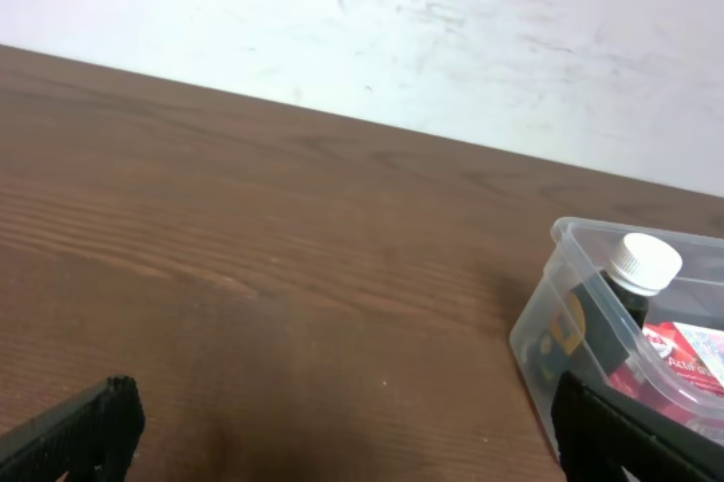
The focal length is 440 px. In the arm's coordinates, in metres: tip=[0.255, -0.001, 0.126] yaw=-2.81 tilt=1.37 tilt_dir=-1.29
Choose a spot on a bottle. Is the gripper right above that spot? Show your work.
Bottle: at (641, 268)
Going straight down, the gripper lands: below the image
Offset right in the image ≈ 0.171 m
Offset up in the image ≈ 0.116 m
Image right, in the arm's axes = (cos(yaw), sin(yaw)) = (cos(-2.81), sin(-2.81)) = (-0.946, -0.326)
Image up, in the arm's axes = (-sin(yaw), cos(yaw)) = (0.326, -0.946)
Move = offset right × image right + offset up × image up = 0.171 × (-0.946, -0.326) + 0.116 × (0.326, -0.946) = (-0.124, -0.165) m
Goal = tip + move = (0.255, -0.001) + (-0.124, -0.165) = (0.131, -0.166) m
Length of the move = √((-0.124)² + (-0.165)²) = 0.206 m
Lined up (within 0.02 m)? 0.206 ≥ 0.02, so no
